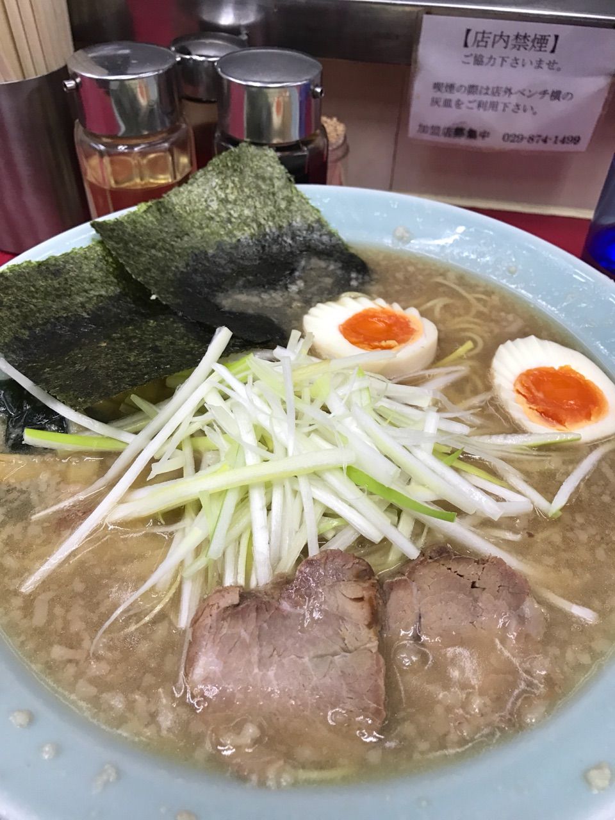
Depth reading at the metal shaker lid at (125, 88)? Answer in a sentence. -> Along the camera's viewing axis, the metal shaker lid at (125, 88) is 31.8 cm out.
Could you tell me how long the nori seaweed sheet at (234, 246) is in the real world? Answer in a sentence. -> From one end to the other, the nori seaweed sheet at (234, 246) is roughly 11.9 cm.
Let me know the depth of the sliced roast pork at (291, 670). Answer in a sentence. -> Seen from the camera, the sliced roast pork at (291, 670) lies at a depth of 22.8 cm.
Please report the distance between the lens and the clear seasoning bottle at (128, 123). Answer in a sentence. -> The picture puts the clear seasoning bottle at (128, 123) at a depth of 33.0 cm.
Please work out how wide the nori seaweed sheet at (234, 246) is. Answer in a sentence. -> The breadth of the nori seaweed sheet at (234, 246) is about 7.7 cm.
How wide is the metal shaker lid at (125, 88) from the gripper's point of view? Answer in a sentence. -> The width of the metal shaker lid at (125, 88) is 4.6 cm.
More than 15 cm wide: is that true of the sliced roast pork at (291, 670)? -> No
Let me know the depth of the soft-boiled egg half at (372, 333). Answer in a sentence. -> The picture puts the soft-boiled egg half at (372, 333) at a depth of 32.7 cm.
